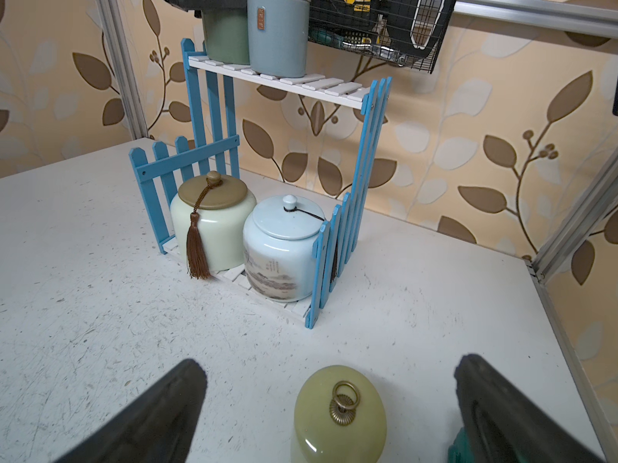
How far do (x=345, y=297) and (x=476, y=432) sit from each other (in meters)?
0.358

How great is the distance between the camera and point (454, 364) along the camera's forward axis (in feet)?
1.175

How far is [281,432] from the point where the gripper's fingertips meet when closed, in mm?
246

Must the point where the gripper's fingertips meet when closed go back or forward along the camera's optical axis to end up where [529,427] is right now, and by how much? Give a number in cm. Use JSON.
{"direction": "back", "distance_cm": 3.8}

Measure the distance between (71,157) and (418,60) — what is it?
904 mm

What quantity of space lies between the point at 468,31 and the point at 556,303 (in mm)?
536

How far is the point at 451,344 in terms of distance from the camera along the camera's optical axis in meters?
0.382

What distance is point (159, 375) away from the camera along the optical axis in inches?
12.61

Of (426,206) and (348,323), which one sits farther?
(426,206)

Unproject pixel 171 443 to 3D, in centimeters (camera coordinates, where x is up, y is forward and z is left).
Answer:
(-6.3, 8.7, 4.4)

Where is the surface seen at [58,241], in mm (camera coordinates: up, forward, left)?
(-15, 473, 423)

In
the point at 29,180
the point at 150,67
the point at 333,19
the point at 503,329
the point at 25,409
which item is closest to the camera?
the point at 25,409

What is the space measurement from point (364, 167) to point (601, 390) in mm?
482

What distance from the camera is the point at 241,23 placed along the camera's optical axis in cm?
34.8

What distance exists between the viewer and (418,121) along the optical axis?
54.4cm

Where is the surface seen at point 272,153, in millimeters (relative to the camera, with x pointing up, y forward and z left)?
(199, 711, 96)

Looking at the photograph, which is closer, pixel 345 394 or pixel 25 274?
pixel 345 394

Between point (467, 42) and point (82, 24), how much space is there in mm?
903

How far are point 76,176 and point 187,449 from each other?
75.5cm

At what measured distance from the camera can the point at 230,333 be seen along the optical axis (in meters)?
0.368

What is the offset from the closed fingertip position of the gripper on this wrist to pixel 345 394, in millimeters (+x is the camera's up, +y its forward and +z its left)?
(-83, 130, -26)

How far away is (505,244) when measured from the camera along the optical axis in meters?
0.587

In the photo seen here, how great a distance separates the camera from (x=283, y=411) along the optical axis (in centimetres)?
30.1

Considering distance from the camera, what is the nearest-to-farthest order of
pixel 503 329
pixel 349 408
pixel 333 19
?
pixel 349 408 → pixel 333 19 → pixel 503 329

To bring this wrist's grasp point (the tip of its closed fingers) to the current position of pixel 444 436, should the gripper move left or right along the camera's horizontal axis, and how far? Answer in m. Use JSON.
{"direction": "right", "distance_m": 0.149}

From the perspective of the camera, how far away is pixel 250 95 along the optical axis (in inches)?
25.78

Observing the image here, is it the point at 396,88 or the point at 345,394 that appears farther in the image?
the point at 396,88
